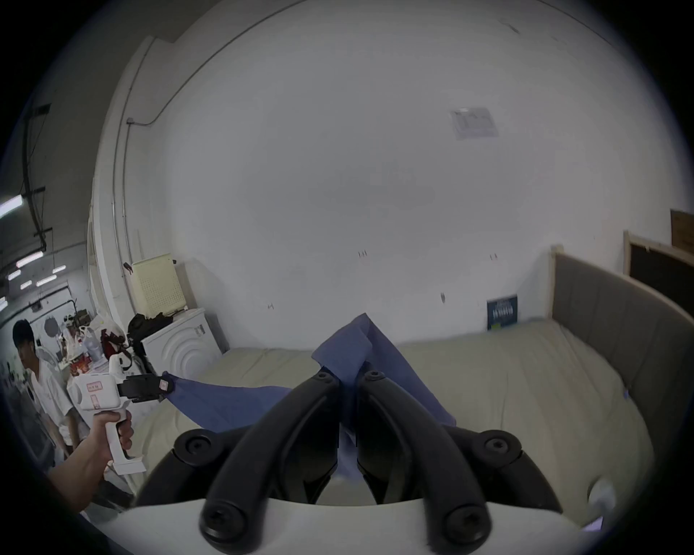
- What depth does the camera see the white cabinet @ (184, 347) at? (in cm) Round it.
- Its depth is about 107 cm.
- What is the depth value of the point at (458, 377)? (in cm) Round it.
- Looks like 61 cm.
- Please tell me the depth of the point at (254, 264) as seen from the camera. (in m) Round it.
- The depth is 1.18 m.
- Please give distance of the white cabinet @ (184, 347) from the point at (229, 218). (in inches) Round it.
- I get 37 in.
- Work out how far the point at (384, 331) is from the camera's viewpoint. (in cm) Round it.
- It's roughly 104 cm from the lens.
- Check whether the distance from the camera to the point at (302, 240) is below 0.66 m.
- No.
